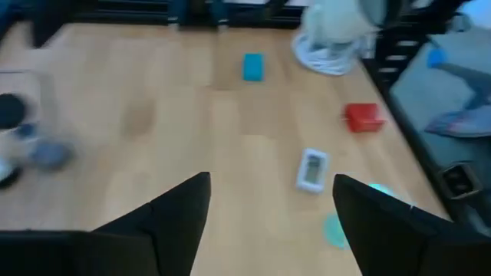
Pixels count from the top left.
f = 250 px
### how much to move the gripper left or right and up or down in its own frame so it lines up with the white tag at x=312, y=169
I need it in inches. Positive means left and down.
[-3, 4]

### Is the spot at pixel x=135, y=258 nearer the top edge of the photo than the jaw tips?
Nope

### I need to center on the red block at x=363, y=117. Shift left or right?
right

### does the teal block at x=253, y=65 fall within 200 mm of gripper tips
Nope

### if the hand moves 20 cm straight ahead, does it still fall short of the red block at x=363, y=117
Yep

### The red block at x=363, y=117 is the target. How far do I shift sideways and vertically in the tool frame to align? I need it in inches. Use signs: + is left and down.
[-7, 2]

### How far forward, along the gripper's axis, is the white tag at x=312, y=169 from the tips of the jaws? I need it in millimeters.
230

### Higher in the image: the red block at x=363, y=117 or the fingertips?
The red block at x=363, y=117

